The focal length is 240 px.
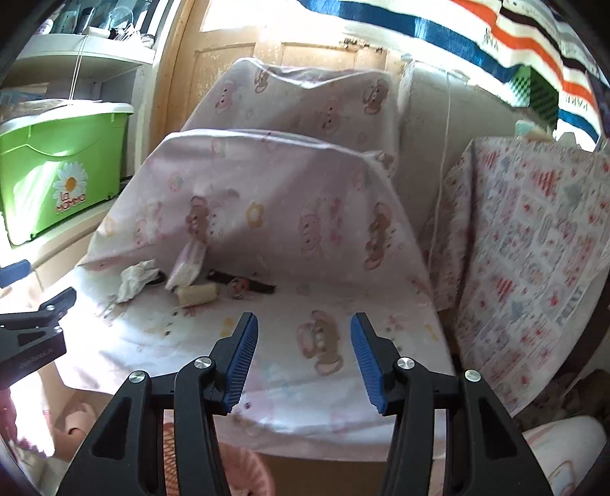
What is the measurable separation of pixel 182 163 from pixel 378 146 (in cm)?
35.4

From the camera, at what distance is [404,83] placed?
1.327 ft

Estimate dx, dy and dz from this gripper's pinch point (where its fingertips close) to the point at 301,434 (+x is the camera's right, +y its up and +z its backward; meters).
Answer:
(-0.004, -0.106, -0.020)

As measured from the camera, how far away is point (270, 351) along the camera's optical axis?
8.92 inches

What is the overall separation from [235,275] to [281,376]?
175 mm

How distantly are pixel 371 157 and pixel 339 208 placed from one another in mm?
128

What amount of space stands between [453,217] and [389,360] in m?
0.437

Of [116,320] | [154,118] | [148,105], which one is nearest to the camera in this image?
[116,320]

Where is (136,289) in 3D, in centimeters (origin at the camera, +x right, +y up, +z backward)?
(-21.4, -4.0, -24.1)

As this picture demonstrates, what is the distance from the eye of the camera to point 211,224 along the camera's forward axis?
1.031 feet

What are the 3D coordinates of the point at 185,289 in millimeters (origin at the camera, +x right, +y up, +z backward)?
(-143, -38, -254)

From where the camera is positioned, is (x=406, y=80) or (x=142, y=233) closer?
(x=142, y=233)

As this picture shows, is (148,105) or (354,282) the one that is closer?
(354,282)

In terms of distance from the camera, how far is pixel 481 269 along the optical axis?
0.324m

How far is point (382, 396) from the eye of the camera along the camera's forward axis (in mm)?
65

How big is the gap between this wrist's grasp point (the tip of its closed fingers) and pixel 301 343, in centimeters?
12.8

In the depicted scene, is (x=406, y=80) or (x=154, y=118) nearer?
(x=406, y=80)

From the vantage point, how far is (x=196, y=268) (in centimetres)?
25.9

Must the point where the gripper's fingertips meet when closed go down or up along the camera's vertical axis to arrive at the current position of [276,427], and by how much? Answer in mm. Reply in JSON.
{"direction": "down", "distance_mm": 101}

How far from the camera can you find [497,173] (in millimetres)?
291

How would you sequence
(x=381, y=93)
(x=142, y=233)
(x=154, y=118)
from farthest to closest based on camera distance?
1. (x=154, y=118)
2. (x=381, y=93)
3. (x=142, y=233)

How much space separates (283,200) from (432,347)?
0.274 metres

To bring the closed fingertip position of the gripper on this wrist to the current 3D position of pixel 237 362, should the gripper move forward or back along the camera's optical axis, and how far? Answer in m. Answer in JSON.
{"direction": "back", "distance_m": 0.050}

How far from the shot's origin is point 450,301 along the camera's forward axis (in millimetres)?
384

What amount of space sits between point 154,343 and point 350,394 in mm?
204

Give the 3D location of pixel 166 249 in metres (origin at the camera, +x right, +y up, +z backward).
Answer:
(-0.212, 0.013, -0.313)

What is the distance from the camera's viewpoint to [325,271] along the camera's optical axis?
1.110ft
